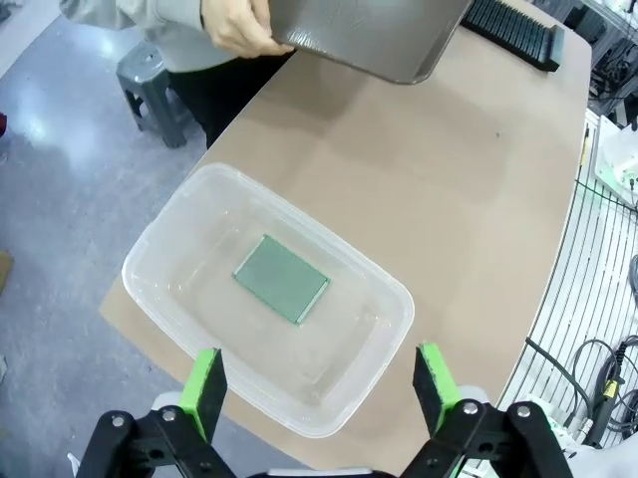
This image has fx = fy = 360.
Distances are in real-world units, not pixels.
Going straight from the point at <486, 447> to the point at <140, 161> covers 1729mm.
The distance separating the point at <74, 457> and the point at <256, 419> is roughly 1368mm.
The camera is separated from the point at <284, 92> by 593mm.
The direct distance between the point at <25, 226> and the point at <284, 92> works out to 1668mm.
